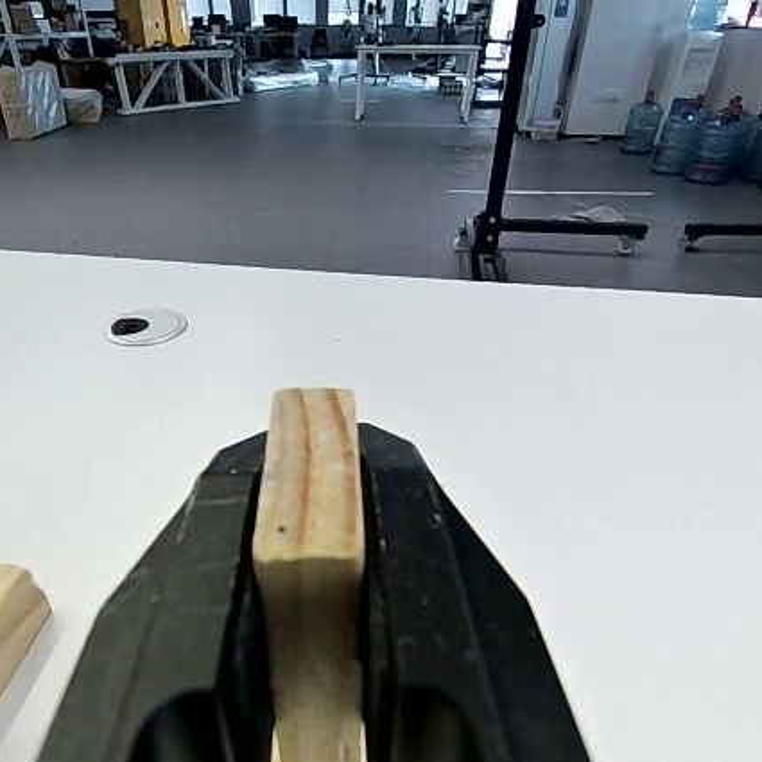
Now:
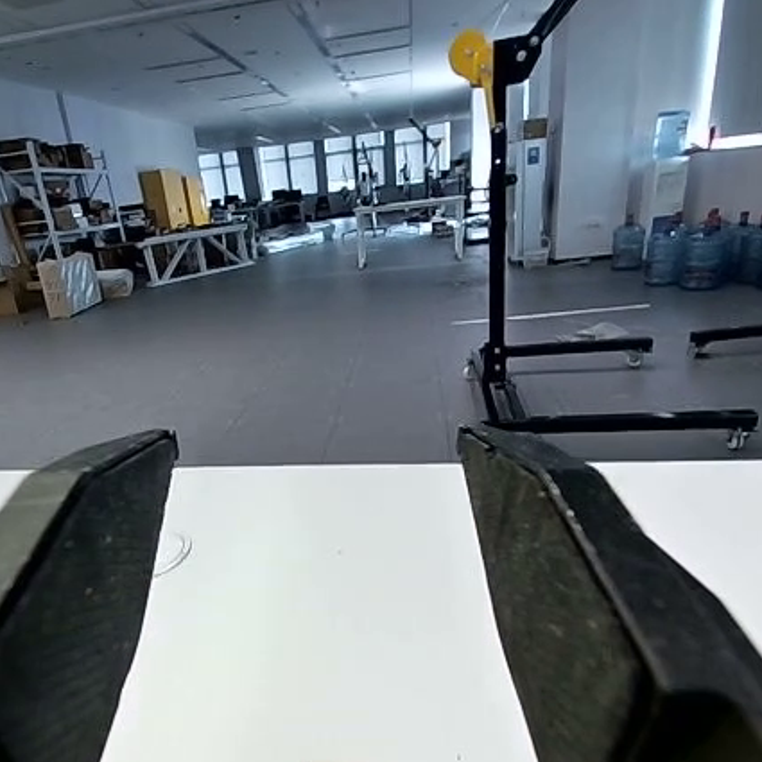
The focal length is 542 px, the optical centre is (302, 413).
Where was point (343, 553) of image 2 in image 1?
[345, 338]
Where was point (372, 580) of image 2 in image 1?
[374, 360]
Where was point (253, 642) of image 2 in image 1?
[255, 400]
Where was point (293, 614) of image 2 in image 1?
[294, 381]
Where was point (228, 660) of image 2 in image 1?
[230, 412]
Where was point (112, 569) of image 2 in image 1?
on the gripper
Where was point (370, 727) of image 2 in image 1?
hidden
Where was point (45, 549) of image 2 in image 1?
on the gripper
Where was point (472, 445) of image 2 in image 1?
on the gripper
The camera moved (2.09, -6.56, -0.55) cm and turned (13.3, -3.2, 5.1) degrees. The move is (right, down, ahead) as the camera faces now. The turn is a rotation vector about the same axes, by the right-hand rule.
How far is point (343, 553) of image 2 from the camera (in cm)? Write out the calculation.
Match in image 1: (345, 338)
Lens distortion: small
Without the rotation = (345, 338) rotated by (-13.3, 3.2, -5.1) degrees = (374, 459)
Disparity in y = 459 - 553 = -94 px
Pixels from centre = 459 - 413 = 46 px
Depth = (focal length · move down - pixels from centre · move ahead) / disparity = (542 · (-6.56) - 46 · (-0.55)) / (-94) = (-3555.52 - (-25.3)) / (-94) = -3530.22 / (-94) = 37.6 cm
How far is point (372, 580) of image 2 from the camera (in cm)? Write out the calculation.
Match in image 1: (374, 360)
Lens distortion: small
Without the rotation = (374, 360) rotated by (-13.3, 3.2, -5.1) degrees = (406, 479)
Disparity in y = 479 - 580 = -101 px
Pixels from centre = 479 - 413 = 66 px
Depth = (focal length · move down - pixels from centre · move ahead) / disparity = (542 · (-6.56) - 66 · (-0.55)) / (-101) = (-3555.52 - (-36.3)) / (-101) = -3519.22 / (-101) = 34.8 cm
